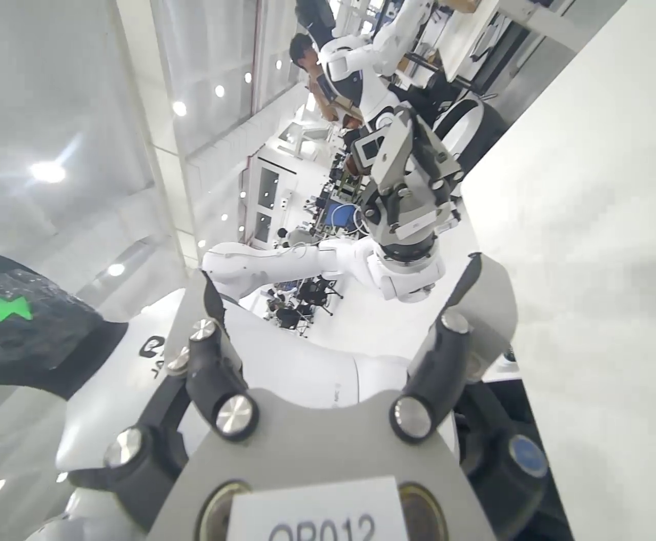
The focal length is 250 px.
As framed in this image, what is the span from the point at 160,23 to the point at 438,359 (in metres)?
4.44

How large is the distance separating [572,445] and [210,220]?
5.98m

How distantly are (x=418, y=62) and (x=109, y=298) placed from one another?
543.6cm

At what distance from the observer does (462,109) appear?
152.7cm

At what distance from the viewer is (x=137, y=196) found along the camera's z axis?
3.71 m

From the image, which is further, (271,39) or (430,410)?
(271,39)

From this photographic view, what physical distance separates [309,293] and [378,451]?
429.5cm

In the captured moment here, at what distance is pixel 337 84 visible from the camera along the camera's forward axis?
143.2 cm

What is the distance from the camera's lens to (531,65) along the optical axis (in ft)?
4.90

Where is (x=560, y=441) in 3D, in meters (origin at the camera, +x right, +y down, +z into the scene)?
(0.209, 0.170, 0.210)

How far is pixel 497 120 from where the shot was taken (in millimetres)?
1410

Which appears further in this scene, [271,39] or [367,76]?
[271,39]

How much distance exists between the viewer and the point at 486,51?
1942mm

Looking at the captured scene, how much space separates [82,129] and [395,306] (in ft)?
13.77

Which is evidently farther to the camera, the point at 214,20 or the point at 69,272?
the point at 214,20

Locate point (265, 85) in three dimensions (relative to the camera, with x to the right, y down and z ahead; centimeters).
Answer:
(-148.3, -385.0, 513.1)

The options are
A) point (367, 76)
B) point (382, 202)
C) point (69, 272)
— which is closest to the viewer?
point (382, 202)

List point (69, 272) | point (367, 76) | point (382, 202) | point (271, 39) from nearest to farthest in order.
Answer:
point (382, 202), point (367, 76), point (69, 272), point (271, 39)

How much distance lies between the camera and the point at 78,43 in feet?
7.93

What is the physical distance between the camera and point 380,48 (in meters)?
1.17

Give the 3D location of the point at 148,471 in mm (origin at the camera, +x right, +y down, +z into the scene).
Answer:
(-45, 52, 54)

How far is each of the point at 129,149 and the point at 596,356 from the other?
189.75 inches

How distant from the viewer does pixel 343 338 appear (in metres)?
3.13
